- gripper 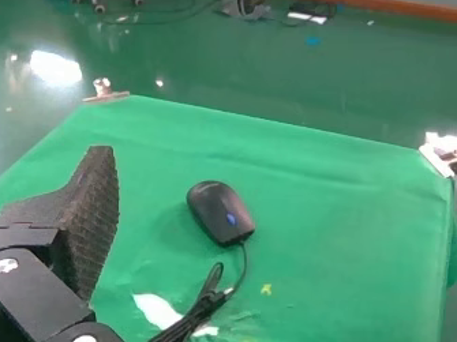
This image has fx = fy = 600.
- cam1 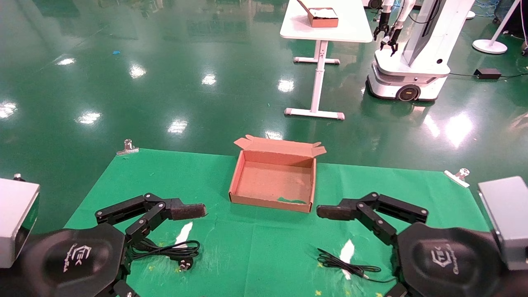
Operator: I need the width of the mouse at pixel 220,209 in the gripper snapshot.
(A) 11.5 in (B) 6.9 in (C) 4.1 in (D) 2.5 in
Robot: (D)
